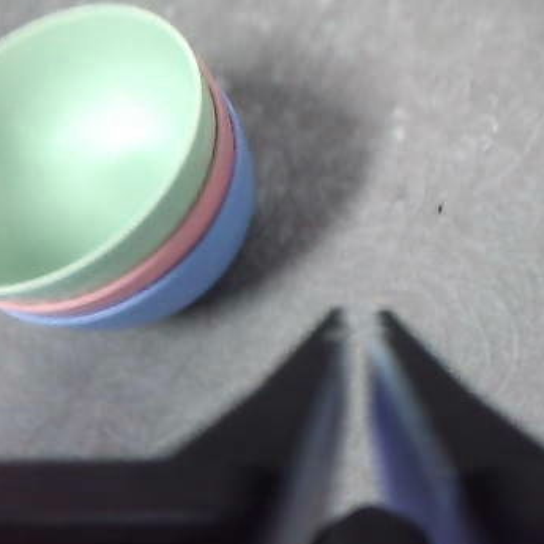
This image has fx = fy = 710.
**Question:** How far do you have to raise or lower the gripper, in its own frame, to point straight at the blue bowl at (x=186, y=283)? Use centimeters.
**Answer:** It's 9.0cm down in the gripper's frame.

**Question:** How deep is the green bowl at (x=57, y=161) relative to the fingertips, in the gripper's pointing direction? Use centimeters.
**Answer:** 26.6cm along the approach axis.

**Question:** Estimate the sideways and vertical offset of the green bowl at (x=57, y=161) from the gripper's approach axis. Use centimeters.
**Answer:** The gripper should go 17.0cm left and 6.0cm down.

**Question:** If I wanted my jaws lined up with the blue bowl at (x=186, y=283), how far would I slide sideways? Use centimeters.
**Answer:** 8.0cm left, roughly.

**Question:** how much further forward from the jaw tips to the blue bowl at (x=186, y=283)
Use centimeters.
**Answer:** 17.8cm more.

